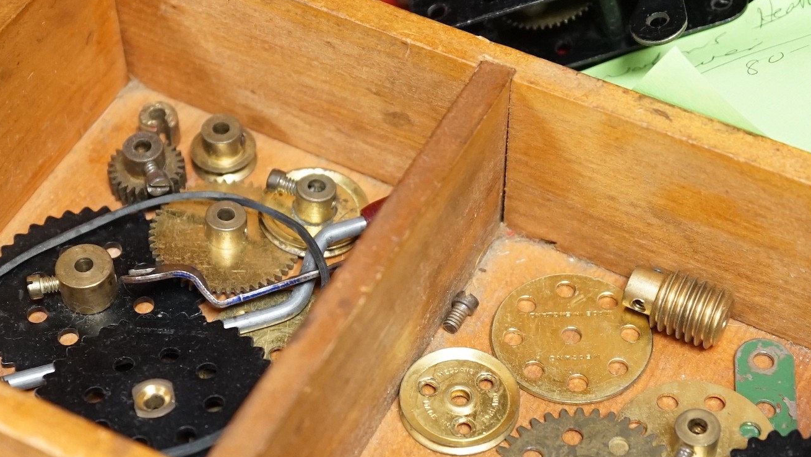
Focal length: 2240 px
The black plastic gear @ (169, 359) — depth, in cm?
The camera sees the black plastic gear @ (169, 359) at a depth of 52.4 cm.

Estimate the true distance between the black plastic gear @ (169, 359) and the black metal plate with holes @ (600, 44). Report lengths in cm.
The straight-line distance between the black plastic gear @ (169, 359) and the black metal plate with holes @ (600, 44) is 13.6 cm.

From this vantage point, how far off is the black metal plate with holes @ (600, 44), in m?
The camera sees the black metal plate with holes @ (600, 44) at a depth of 0.562 m.

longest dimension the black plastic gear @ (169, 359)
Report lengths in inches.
The estimate for the length of the black plastic gear @ (169, 359) is 2.1 in.

